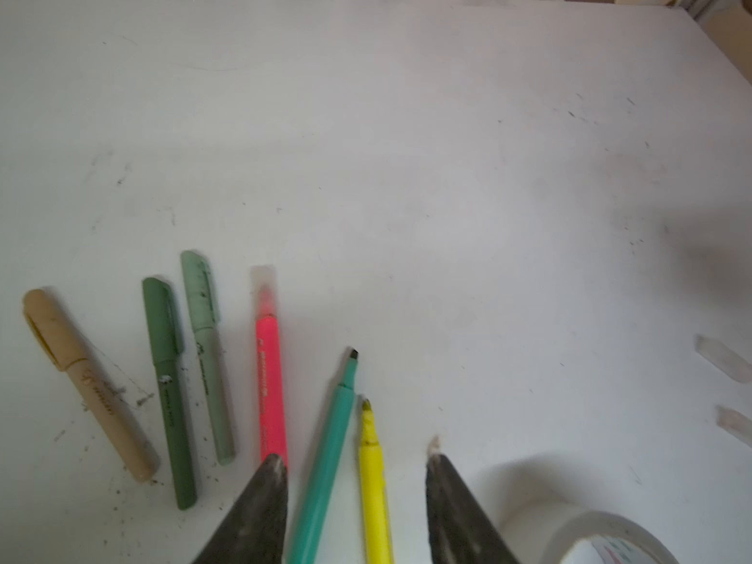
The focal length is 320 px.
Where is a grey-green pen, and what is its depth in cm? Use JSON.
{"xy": [195, 270], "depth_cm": 22.8}
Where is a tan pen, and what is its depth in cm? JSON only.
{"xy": [50, 327], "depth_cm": 20.2}
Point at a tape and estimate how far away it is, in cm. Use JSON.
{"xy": [566, 542], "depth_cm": 16.4}
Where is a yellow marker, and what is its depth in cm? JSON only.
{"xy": [379, 552], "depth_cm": 18.0}
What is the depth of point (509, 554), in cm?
6.2
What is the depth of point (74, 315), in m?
0.216
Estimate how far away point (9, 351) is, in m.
0.203
